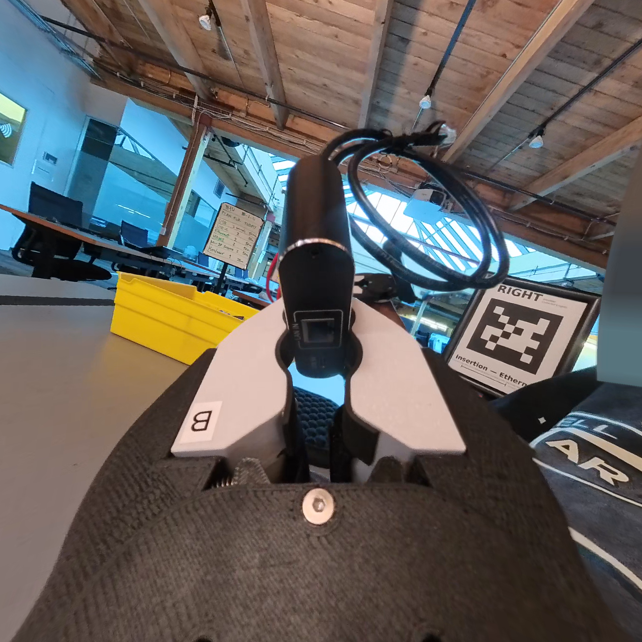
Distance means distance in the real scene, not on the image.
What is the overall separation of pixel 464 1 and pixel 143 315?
10.611ft

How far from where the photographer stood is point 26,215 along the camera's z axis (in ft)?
6.112

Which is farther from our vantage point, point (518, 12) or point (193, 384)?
point (518, 12)

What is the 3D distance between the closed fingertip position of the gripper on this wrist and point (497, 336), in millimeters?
677

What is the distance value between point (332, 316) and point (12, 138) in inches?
235.87

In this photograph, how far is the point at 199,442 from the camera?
0.211 feet

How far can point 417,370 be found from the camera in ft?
0.276

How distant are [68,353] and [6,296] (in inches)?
9.70

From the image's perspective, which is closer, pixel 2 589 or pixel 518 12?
pixel 2 589

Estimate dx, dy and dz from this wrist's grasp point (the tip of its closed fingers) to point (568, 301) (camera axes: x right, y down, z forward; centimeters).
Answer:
(55.9, -3.4, 46.4)

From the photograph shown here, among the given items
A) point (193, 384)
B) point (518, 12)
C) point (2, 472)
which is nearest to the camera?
point (193, 384)

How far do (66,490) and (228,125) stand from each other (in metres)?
5.340

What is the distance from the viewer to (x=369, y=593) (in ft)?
0.131

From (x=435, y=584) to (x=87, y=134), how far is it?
6.611 m

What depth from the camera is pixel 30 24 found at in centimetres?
337.9

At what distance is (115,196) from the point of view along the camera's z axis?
15.390 ft

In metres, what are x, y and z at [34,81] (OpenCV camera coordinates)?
(-3.858, -3.228, 3.629)

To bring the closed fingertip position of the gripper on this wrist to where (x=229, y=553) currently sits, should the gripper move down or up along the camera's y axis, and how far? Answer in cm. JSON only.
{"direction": "down", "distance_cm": 4.7}

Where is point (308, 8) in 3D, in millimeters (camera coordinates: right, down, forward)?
(-116, -2970, 2560)

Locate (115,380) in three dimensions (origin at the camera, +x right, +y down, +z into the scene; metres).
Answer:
(-0.241, 0.070, 0.316)

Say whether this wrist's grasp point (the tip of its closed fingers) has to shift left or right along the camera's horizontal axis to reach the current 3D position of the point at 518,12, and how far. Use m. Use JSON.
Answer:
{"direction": "right", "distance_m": 1.471}

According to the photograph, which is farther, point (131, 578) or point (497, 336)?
point (497, 336)

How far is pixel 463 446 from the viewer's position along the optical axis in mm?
63

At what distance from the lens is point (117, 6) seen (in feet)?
10.995

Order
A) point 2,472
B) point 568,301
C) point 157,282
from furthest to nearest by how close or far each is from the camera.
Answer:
1. point 568,301
2. point 157,282
3. point 2,472

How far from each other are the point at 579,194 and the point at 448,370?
4.985 metres

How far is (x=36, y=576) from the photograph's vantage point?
0.126m
